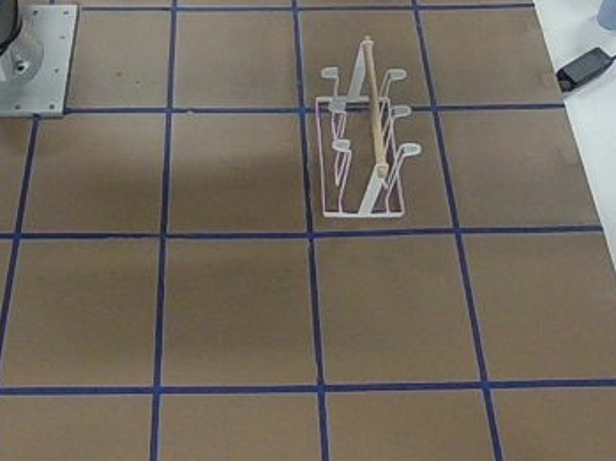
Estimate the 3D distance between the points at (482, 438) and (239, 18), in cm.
83.2
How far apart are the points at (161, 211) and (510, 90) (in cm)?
67.3
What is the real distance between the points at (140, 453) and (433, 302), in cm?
48.6
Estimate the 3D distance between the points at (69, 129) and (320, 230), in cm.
47.8
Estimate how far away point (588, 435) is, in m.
0.910
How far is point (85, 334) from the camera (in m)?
0.986
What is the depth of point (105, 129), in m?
1.167
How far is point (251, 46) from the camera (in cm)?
125.6
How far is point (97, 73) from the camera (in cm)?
122.6
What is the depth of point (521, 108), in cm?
117.8
